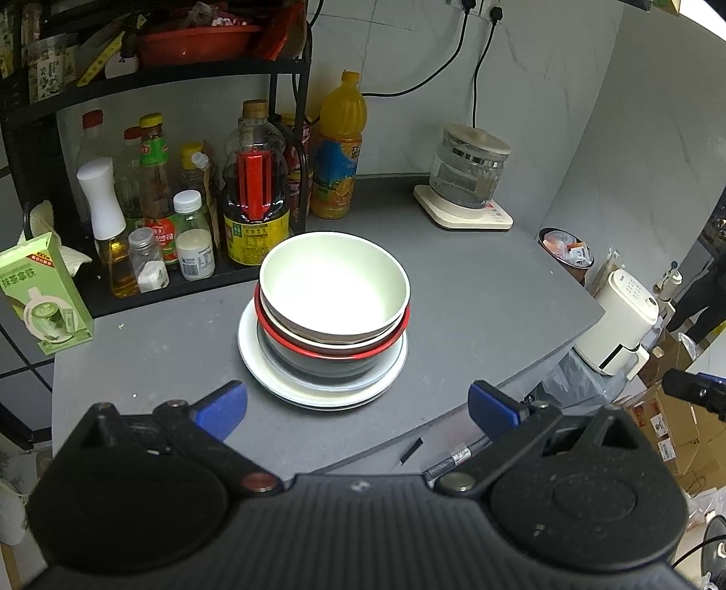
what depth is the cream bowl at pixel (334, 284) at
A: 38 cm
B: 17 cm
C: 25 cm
A
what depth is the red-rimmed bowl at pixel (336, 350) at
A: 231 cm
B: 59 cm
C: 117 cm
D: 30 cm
D
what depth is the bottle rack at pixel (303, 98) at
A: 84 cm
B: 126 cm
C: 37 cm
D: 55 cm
C
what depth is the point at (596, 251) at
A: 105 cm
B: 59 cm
A
